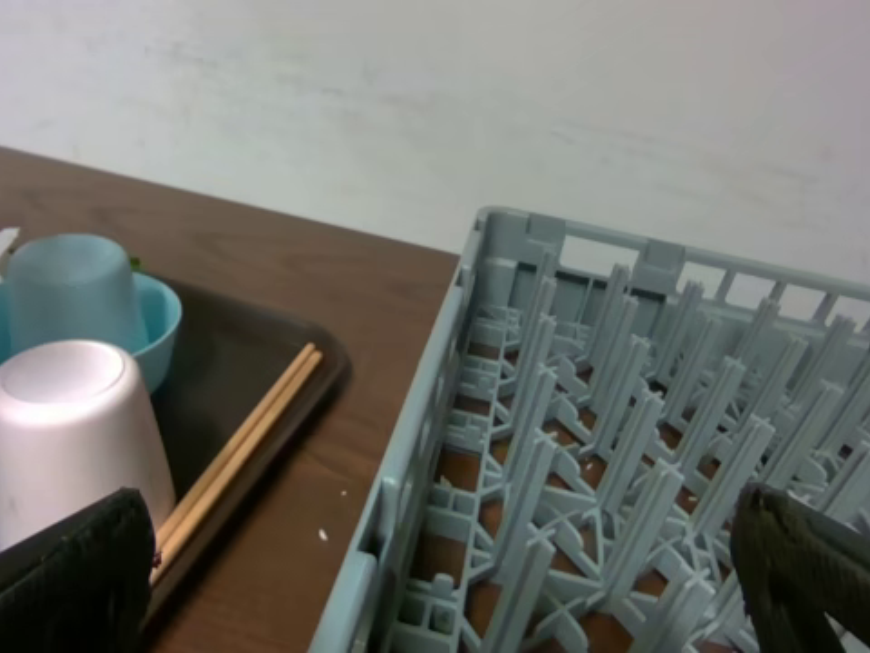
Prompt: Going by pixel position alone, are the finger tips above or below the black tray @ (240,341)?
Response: Below.

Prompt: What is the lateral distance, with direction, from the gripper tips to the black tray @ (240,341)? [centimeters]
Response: 13.6 centimeters left.

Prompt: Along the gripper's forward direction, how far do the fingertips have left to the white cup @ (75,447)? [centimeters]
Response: Approx. 10.7 centimeters.

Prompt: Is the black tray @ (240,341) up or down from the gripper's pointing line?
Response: Down.

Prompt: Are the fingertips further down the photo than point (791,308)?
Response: Yes.

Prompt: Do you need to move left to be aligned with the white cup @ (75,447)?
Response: Yes.

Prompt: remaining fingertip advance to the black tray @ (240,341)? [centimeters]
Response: Approx. 30.1 centimeters.

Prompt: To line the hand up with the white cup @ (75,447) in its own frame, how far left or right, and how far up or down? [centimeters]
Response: 13.3 centimeters left / 6.1 centimeters down.

